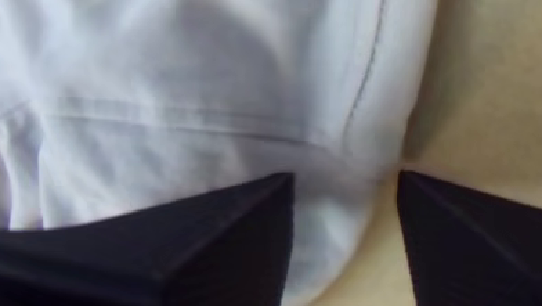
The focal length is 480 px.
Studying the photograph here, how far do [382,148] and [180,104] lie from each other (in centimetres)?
5.1

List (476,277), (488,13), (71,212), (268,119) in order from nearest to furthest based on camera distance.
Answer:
(476,277) → (488,13) → (268,119) → (71,212)

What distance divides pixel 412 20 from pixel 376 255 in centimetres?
6.8

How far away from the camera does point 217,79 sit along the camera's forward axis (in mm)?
115

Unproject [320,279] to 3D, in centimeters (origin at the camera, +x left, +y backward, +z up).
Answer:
(-1.3, -12.9, -3.5)

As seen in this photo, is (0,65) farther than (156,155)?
Yes

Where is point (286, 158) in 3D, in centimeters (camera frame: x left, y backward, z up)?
(-0.4, -11.7, -0.1)

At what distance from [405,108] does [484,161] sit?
26 millimetres

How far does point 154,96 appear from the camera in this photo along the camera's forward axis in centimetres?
12.2

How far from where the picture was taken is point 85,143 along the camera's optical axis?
13.6 cm

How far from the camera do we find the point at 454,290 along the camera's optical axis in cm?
7.1

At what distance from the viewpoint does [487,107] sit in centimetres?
10.4

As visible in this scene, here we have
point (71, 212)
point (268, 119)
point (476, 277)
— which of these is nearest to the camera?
point (476, 277)

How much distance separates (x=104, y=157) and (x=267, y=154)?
0.051m

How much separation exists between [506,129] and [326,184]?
4.6 cm

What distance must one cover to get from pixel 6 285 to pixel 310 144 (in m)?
0.081

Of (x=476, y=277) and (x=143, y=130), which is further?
(x=143, y=130)

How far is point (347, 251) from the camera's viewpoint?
0.401 feet

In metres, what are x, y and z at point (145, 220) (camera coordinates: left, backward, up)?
(0.019, -0.070, -0.011)

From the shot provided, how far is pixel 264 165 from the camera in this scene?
11.9 centimetres

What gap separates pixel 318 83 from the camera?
0.356 feet

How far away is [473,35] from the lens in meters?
0.098

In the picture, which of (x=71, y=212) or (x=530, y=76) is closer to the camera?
(x=530, y=76)
